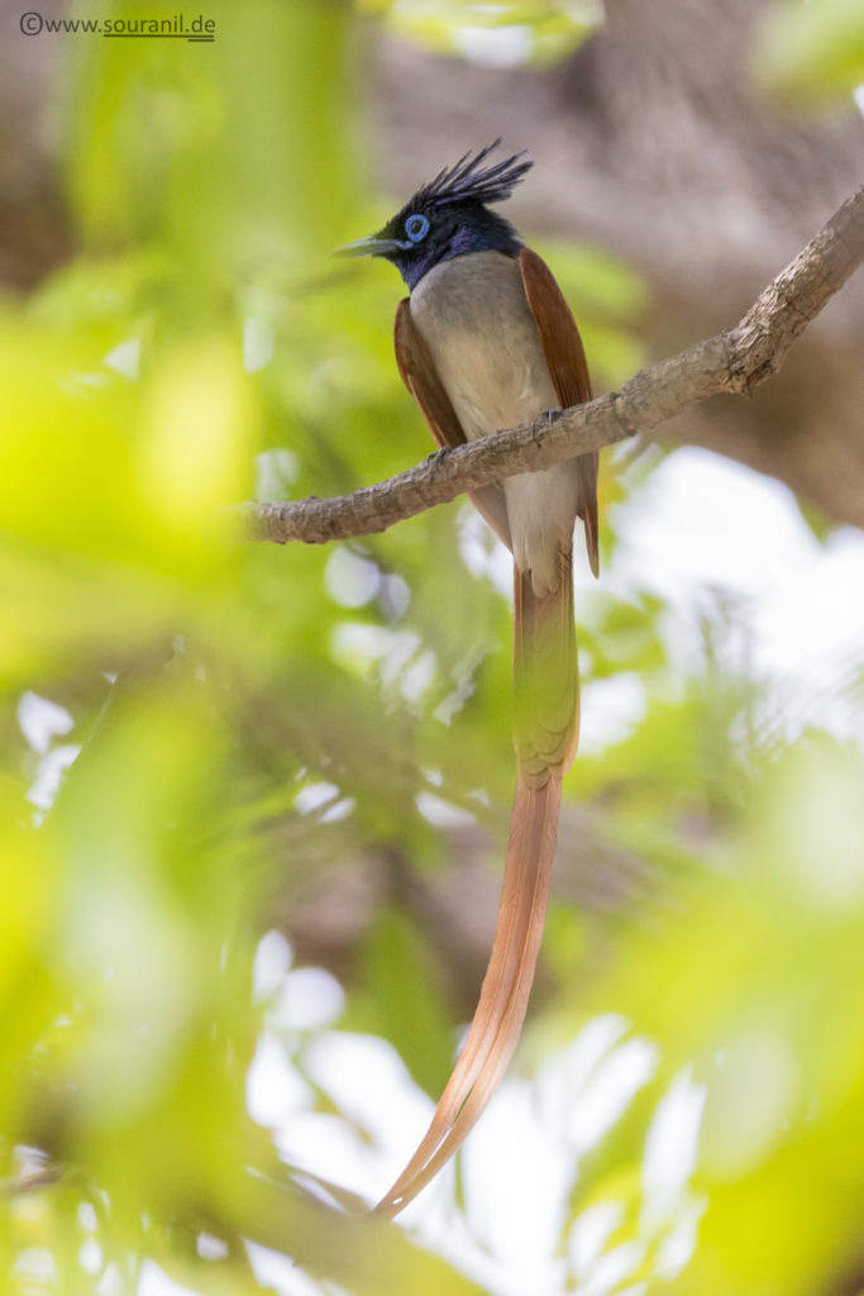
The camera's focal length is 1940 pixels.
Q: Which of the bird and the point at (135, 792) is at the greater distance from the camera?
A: The bird
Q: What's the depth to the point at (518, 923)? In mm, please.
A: ~422 millimetres
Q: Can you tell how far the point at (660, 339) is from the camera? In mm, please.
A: ~664 millimetres
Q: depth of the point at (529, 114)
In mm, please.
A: ~703 millimetres
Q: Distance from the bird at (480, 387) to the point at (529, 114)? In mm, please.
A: ~163 millimetres
